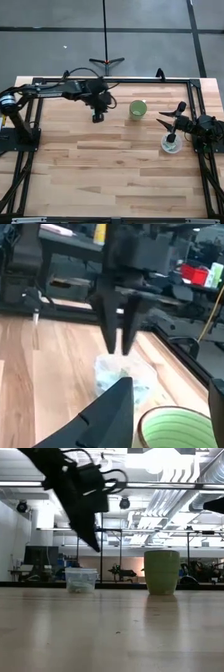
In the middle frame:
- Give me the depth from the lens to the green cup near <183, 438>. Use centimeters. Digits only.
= 26.0
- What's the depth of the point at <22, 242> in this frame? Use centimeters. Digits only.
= 61.1
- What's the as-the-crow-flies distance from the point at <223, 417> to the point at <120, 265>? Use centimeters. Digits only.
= 26.9
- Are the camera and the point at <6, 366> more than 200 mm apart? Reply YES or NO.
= YES
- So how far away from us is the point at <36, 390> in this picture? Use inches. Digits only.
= 16.8
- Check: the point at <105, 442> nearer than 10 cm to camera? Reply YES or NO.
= YES
